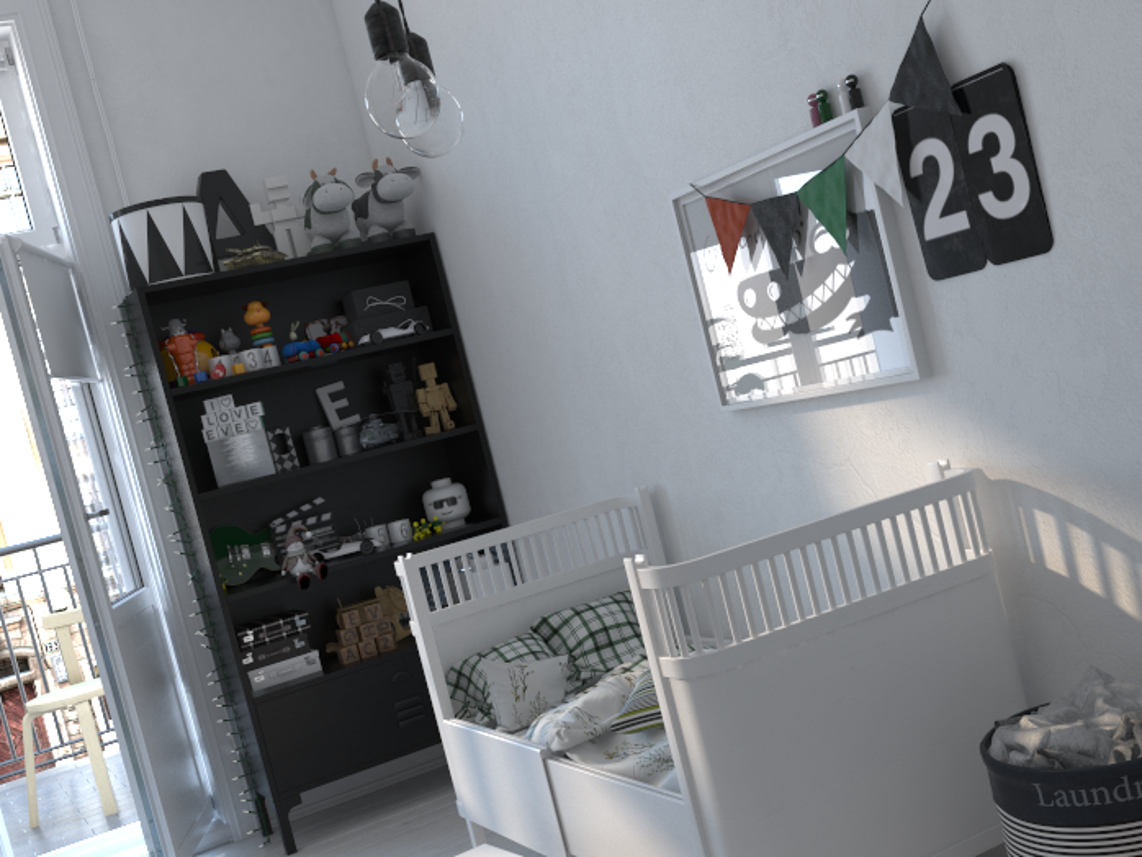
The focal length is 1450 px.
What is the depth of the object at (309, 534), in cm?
451.3
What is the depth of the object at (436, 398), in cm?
459.5
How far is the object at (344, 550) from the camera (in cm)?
441.4
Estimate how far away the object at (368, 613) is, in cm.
456.5
